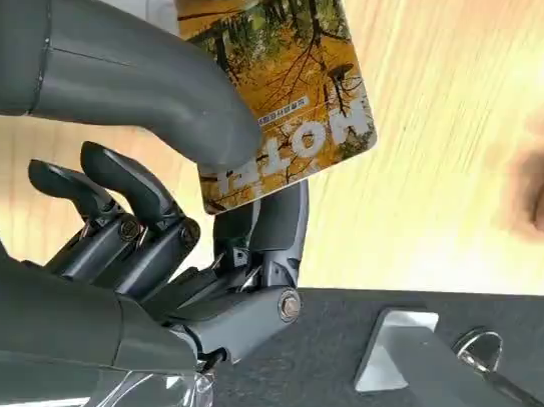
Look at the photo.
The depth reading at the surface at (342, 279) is 11.9 inches.
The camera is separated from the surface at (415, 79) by 11.1 inches.
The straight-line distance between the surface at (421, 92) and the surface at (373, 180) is 2.6 inches.
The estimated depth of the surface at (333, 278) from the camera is 11.7 inches.
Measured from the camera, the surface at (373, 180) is 11.5 inches away.
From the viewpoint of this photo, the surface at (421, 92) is 11.4 inches away.
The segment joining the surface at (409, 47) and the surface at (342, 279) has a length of 6.2 inches.
